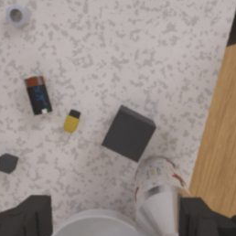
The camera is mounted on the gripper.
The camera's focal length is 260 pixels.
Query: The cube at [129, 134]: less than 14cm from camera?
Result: No
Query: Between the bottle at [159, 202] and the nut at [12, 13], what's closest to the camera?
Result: The bottle
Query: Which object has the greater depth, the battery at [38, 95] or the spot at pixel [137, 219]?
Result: The battery at [38, 95]
